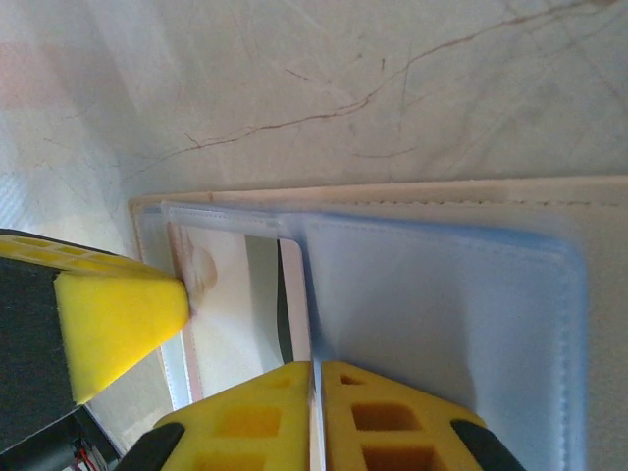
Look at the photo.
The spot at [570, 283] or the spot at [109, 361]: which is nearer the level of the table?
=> The spot at [570, 283].
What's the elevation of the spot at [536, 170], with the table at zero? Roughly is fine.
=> 0 cm.
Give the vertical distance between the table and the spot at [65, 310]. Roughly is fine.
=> 4 cm.
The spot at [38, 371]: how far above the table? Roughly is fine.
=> 5 cm.
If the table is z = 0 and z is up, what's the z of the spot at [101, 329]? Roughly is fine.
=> 3 cm.
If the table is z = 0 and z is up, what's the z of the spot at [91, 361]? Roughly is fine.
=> 4 cm.
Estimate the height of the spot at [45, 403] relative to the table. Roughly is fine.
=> 5 cm.
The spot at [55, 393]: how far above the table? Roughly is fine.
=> 5 cm.
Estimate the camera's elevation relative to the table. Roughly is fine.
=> 6 cm.
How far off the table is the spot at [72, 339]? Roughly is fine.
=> 4 cm.
